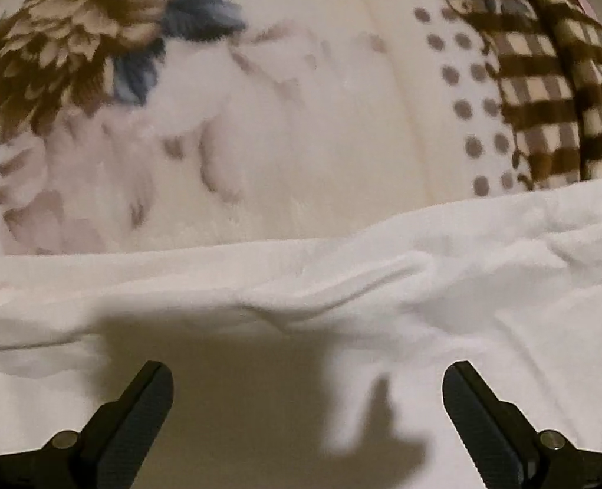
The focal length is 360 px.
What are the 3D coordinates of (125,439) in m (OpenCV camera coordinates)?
(-0.044, 0.048, 0.072)

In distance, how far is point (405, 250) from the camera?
142 millimetres

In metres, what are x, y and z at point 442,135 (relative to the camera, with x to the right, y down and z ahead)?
(0.065, -0.050, 0.150)

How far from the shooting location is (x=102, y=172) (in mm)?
145

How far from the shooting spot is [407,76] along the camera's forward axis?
0.15 metres

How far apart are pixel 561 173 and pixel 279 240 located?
0.15 metres

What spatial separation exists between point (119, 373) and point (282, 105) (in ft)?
0.45

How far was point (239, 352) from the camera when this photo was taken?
14.6 cm

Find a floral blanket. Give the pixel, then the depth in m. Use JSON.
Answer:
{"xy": [187, 69], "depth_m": 0.149}

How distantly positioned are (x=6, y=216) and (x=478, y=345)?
0.25 meters

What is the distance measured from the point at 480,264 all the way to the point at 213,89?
0.14 m

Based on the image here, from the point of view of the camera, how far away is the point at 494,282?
0.15 meters

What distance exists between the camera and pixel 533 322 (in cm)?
15.0

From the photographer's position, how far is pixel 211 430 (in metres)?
0.14

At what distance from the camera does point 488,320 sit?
0.15 m
